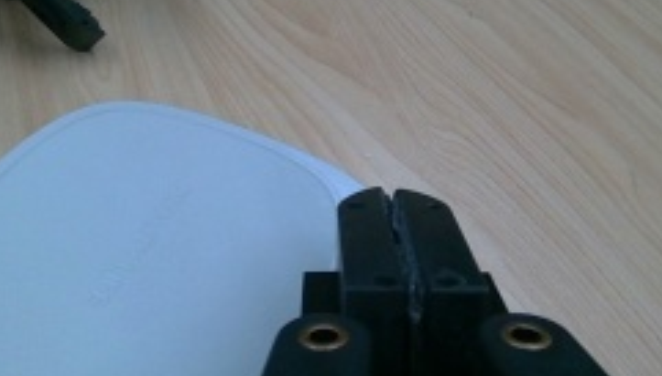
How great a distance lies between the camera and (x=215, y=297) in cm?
10.0

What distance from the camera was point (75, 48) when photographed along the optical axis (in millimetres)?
325

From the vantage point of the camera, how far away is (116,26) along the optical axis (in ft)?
1.167

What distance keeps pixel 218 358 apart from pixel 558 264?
20.7 centimetres

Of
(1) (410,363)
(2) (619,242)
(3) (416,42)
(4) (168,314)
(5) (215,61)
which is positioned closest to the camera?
(1) (410,363)

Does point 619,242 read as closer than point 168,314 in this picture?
No

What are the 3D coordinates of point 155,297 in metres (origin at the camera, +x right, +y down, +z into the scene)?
(-0.036, 0.022, 0.122)

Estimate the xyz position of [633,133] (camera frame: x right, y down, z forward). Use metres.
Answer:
(0.165, -0.030, 0.323)

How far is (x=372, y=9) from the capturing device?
38.3 centimetres

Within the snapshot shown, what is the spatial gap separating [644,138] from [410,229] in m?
0.278

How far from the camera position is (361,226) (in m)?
0.096

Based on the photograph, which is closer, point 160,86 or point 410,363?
point 410,363

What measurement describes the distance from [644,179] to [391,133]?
13.1 cm

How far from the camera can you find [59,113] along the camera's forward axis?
304 mm

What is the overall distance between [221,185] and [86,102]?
8.68 inches

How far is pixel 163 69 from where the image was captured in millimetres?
331

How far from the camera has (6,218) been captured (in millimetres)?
131

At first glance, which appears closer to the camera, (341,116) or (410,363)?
(410,363)

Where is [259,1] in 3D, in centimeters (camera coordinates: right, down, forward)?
(-4.5, -11.8, 38.1)

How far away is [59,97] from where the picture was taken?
1.023 ft

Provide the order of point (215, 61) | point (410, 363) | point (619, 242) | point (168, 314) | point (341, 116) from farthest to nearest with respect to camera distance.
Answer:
point (215, 61) > point (341, 116) > point (619, 242) > point (168, 314) > point (410, 363)

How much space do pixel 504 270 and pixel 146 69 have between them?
0.708 ft

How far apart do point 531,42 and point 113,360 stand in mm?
332
